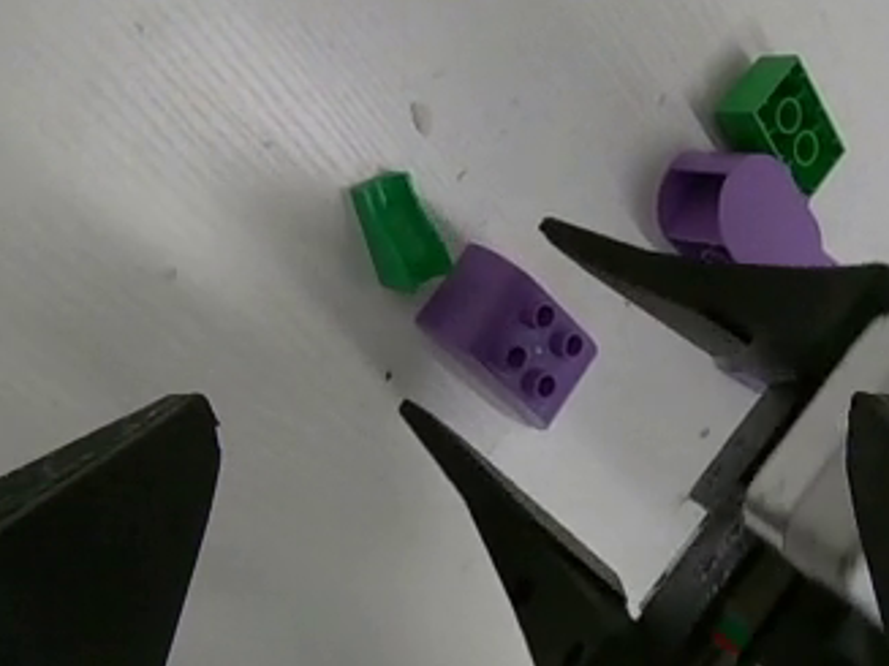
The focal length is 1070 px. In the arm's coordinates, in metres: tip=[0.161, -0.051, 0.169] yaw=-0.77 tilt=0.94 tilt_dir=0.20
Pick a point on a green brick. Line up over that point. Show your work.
Green brick: pixel (787, 118)
Going straight down, the gripper lands at: (154, 286)
Gap right in the image ≈ 0.226 m
Gap up in the image ≈ 0.042 m
Image right, in the arm's axes = (cos(yaw), sin(yaw)) = (cos(-0.77), sin(-0.77)) = (0.718, -0.696)
Image up, in the arm's axes = (-sin(yaw), cos(yaw)) = (0.696, 0.718)
Move = gap right * image right + gap up * image up = 0.226 * (0.718, -0.696) + 0.042 * (0.696, 0.718) = (0.192, -0.127) m
Goal = tip + move = (0.161, -0.051) + (0.192, -0.127) = (0.353, -0.178) m
Length of the move = sqrt(0.192^2 + (-0.127)^2) = 0.230 m
Already lined up (within 0.02 m)? 0.230 >= 0.02, so no
